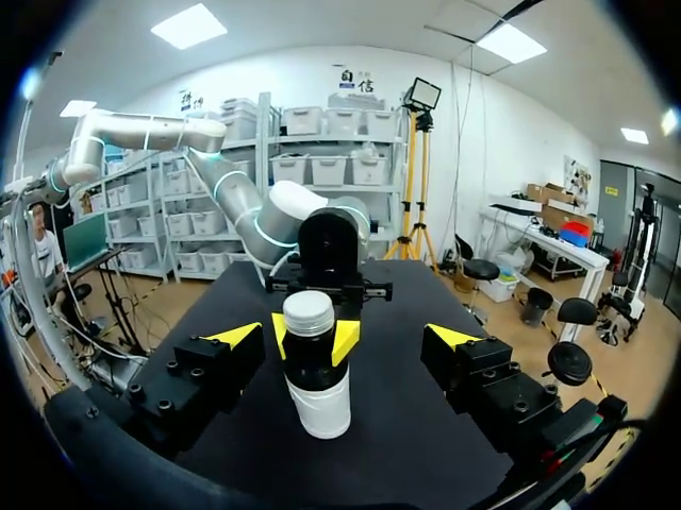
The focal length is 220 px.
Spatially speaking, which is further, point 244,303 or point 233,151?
point 233,151

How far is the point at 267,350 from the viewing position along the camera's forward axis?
0.371 m

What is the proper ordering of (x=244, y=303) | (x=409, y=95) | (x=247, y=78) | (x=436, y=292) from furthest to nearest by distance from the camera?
1. (x=247, y=78)
2. (x=409, y=95)
3. (x=436, y=292)
4. (x=244, y=303)

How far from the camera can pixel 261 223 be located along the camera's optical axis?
0.400 m

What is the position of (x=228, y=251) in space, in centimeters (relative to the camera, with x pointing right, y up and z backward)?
(-101.1, -0.4, -175.1)

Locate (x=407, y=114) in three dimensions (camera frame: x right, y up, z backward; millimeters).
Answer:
(485, 1080, -1489)

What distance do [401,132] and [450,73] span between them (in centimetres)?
130.1

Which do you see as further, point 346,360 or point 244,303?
point 244,303

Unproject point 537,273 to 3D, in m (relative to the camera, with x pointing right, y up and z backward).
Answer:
(2.710, -0.322, -2.285)

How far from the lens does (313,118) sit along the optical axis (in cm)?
153.2

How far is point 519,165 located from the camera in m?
2.138

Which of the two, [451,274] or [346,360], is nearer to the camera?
[346,360]

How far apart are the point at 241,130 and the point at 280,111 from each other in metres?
0.557

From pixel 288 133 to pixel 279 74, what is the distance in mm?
970

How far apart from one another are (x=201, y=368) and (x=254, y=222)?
388 millimetres

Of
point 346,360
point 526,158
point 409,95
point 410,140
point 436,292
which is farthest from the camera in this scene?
point 526,158

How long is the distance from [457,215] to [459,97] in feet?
4.667

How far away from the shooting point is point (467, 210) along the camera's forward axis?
234.4 centimetres

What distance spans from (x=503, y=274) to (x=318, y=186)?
2009mm

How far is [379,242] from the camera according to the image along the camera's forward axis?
2.373m

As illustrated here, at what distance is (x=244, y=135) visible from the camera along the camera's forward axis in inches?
62.32

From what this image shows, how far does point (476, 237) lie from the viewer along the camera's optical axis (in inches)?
97.42

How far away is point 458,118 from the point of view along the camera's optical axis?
1.960 m
